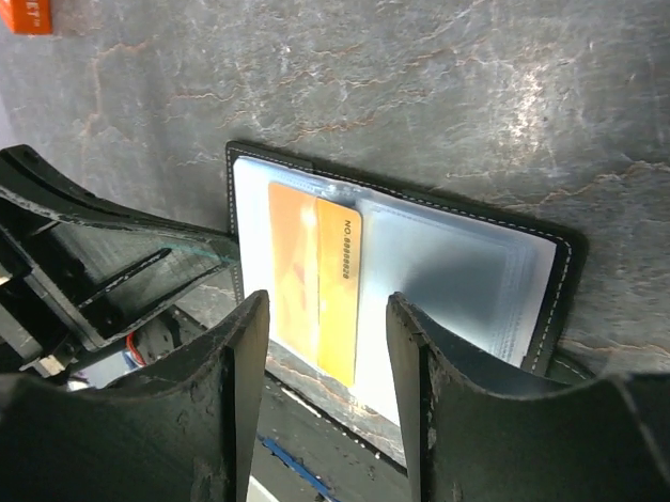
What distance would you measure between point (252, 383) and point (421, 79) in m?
0.105

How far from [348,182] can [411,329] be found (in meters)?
0.074

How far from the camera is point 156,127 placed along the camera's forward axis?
0.252m

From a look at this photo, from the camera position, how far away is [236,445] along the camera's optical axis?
0.310 ft

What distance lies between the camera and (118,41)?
9.78 inches

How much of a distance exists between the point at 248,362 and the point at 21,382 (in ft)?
0.250

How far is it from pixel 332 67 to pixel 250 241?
3.74 inches

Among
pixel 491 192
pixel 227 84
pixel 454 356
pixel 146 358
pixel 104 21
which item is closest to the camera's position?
pixel 454 356

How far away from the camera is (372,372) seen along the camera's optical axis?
188 millimetres

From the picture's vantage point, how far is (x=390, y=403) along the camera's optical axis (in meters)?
0.189

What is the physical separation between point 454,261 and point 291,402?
157 millimetres

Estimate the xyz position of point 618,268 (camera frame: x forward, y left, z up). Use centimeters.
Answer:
(11.3, -7.7, -0.5)

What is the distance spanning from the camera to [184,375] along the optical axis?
0.262 feet

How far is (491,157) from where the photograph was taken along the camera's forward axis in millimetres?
126

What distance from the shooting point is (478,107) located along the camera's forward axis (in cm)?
12.3

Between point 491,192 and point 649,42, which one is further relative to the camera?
point 491,192

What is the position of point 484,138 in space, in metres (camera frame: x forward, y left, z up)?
(0.125, -0.045, 0.034)

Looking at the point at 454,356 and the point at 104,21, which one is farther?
the point at 104,21

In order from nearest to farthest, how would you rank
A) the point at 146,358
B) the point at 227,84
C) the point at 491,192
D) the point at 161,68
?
the point at 491,192, the point at 227,84, the point at 161,68, the point at 146,358

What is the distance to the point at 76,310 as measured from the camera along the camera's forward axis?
0.639ft

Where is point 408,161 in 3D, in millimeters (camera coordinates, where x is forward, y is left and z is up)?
(145, -26, 31)

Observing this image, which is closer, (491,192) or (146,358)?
(491,192)

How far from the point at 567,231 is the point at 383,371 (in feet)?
0.323
